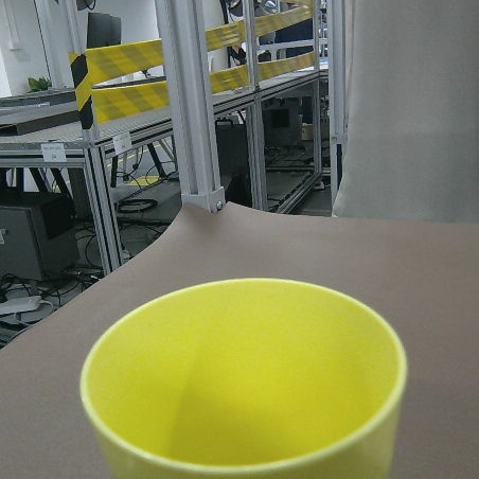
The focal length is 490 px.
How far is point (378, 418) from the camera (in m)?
0.096
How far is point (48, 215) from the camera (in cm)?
193.2
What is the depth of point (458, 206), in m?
0.989
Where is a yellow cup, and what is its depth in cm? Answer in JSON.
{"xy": [233, 378], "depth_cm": 16.3}
